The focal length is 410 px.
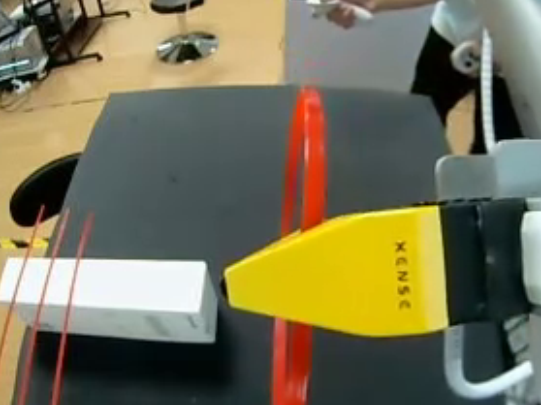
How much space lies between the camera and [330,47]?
176.4 cm

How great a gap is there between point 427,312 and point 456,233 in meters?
0.018

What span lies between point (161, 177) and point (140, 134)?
0.128 metres

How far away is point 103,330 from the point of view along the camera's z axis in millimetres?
495

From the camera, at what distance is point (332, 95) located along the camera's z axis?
0.808 meters

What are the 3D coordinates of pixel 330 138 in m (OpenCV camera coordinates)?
(0.107, -0.117, 0.730)

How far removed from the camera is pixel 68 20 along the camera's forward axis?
8.085 ft

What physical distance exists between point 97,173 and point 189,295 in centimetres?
37.9

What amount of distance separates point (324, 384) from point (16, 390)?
437 millimetres

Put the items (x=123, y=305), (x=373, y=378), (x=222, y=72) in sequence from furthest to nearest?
(x=222, y=72) > (x=373, y=378) > (x=123, y=305)

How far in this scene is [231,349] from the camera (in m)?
0.501

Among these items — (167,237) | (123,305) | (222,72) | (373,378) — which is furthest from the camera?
(222,72)

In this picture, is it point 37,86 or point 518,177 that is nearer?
point 518,177

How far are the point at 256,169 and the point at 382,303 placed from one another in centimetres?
61.2

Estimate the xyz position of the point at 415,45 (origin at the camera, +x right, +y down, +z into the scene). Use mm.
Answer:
(635, -727, 1678)

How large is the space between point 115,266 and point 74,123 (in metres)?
1.830

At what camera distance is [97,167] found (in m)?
0.704

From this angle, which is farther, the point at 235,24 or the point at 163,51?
the point at 235,24

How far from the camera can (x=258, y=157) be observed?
2.306 ft

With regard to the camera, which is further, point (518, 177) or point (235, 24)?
point (235, 24)

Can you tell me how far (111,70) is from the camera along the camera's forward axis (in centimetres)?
226.3

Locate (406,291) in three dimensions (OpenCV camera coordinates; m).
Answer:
(0.028, 0.018, 0.079)

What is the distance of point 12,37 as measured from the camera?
209.8 cm
